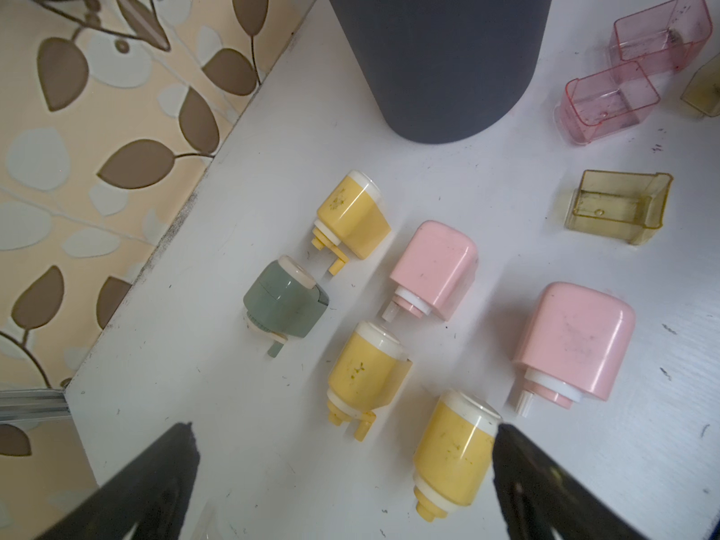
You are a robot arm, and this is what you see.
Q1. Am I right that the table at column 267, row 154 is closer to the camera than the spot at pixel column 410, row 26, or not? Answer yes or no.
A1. no

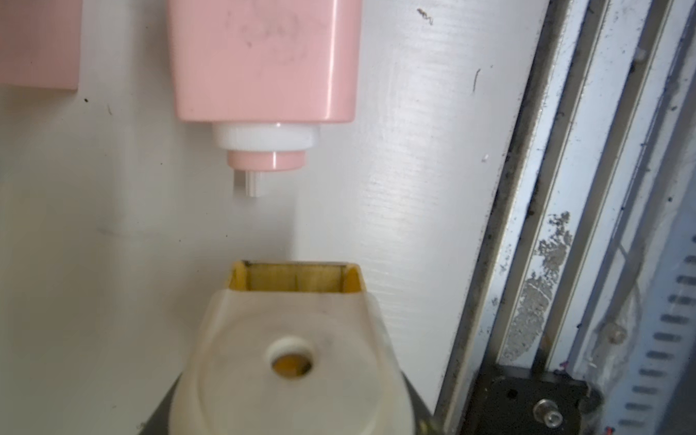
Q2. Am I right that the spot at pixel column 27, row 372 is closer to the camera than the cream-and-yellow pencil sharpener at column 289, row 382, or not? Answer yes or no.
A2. no

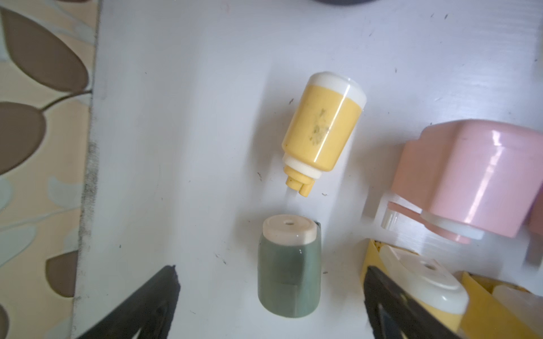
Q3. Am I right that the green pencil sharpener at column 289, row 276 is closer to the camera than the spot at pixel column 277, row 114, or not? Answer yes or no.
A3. yes

